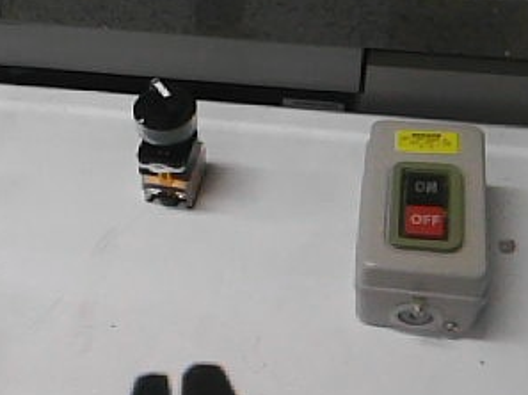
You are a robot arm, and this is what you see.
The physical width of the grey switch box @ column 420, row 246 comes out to 5.7 cm.
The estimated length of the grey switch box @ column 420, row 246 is 10.8 cm.
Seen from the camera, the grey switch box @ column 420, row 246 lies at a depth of 40.4 cm.
